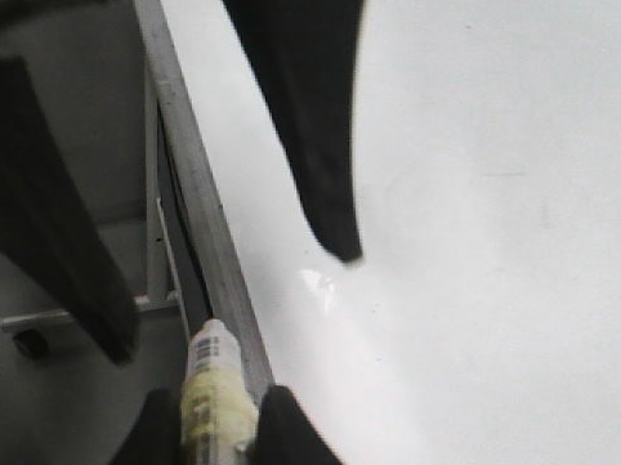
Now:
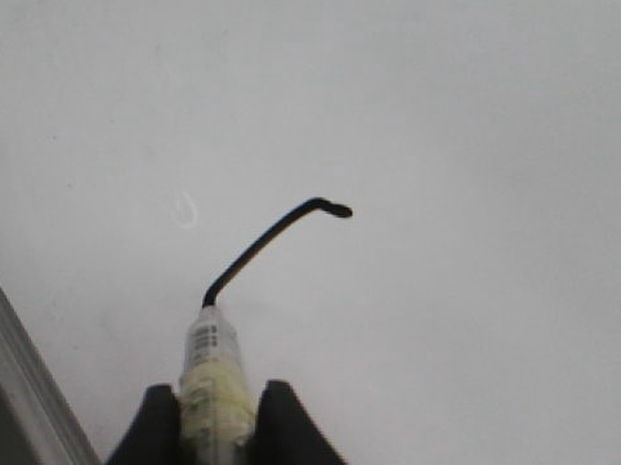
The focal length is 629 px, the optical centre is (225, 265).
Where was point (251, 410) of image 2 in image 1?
on the gripper
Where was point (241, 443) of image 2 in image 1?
on the gripper
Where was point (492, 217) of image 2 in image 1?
out of view
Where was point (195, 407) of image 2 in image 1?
on the gripper
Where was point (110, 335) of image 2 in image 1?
out of view
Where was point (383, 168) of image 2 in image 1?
out of view
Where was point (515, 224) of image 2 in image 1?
out of view
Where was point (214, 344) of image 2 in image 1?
moved
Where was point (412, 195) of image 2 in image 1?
out of view
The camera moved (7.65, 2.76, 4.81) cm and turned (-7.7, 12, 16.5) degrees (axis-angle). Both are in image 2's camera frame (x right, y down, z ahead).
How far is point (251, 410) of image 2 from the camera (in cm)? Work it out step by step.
Match in image 1: it moves with the camera, so can't triangulate
Estimated depth ≈ 10.7 cm
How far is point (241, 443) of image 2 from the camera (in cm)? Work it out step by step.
Match in image 1: it moves with the camera, so can't triangulate
Estimated depth ≈ 9.7 cm
